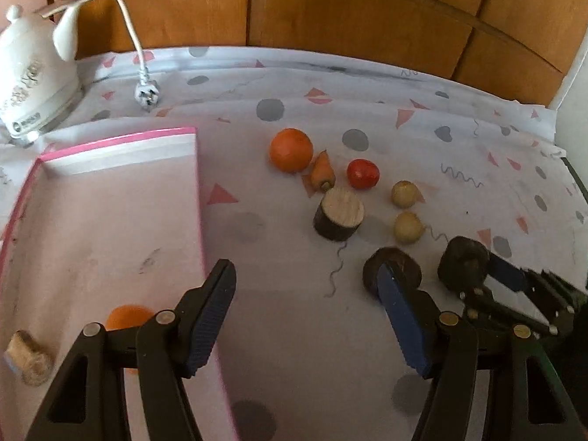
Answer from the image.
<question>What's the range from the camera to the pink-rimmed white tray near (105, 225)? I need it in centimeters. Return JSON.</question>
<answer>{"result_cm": 17.1}</answer>
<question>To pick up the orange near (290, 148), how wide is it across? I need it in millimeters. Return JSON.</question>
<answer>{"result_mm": 39}</answer>
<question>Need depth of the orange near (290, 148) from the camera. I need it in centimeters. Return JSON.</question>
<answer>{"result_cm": 22.8}</answer>
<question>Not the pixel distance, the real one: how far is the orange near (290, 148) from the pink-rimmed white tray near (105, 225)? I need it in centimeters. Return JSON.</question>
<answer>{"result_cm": 17.1}</answer>
